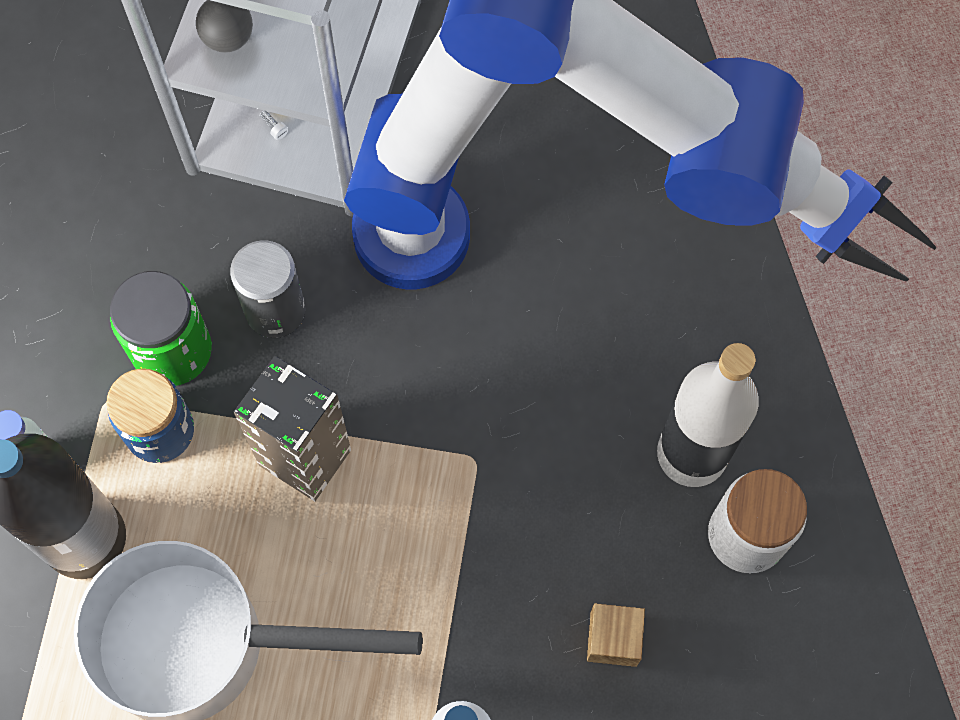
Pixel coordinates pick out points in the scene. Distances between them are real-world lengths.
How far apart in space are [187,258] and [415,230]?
29.9cm

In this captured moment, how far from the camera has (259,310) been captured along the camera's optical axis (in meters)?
1.639

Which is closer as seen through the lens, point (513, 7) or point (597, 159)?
point (513, 7)

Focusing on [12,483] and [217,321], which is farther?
[217,321]

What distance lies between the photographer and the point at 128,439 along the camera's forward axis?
1592 mm

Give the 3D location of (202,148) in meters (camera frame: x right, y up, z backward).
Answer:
(-0.313, 0.239, -1.779)

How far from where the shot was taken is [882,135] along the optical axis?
109.82 inches

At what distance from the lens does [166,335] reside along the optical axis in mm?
1583

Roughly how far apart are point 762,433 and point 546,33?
0.644 metres

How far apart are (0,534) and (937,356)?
1632mm

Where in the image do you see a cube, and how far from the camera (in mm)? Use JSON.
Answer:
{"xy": [616, 635], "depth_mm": 1566}

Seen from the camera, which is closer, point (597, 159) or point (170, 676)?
point (170, 676)

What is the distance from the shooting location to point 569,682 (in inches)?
63.02

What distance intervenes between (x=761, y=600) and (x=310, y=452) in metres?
0.493

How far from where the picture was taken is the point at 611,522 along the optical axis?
65.20 inches

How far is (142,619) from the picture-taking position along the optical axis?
1.613 meters

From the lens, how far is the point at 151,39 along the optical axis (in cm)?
151.6

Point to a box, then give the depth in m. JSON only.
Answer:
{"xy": [294, 428], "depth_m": 1.485}

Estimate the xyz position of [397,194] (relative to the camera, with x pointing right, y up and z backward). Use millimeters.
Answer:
(-80, 161, -1533)
